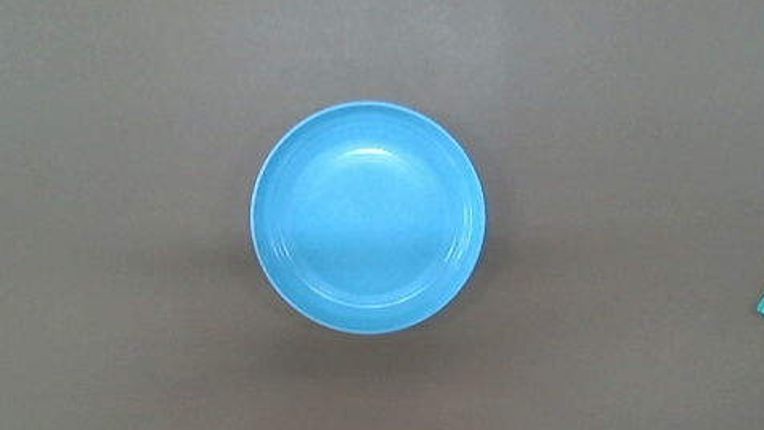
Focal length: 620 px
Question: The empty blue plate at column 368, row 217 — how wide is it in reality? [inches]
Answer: Somewhere near 8 inches.

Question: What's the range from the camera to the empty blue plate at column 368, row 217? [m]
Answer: 0.54 meters.

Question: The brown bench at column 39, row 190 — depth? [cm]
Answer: Approximately 55 centimeters.

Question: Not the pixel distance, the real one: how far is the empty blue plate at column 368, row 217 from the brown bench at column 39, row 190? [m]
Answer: The distance is about 0.29 meters.

